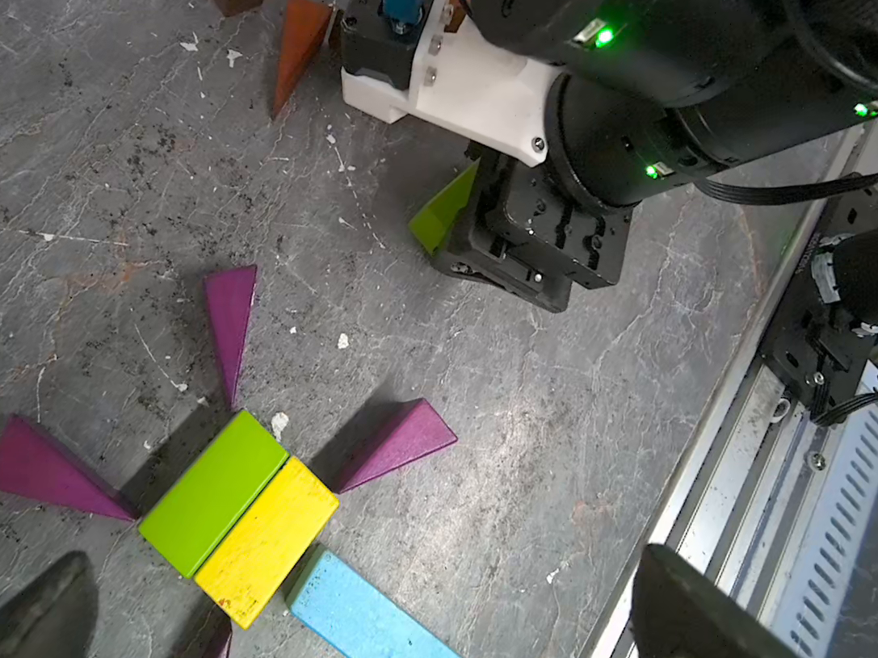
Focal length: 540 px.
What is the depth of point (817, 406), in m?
0.362
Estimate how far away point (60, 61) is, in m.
0.285
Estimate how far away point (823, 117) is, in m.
0.153
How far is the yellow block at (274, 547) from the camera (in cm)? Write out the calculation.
Actual span ≈ 2.9 cm
Endpoints: (240, 519), (295, 564)
Span in pixels = √((295 - 240)² + (564 - 519)²) = 71 px
Distance from the camera = focal length · actual span / span in pixels = 540 · 2.9 / 71 = 22.1 cm
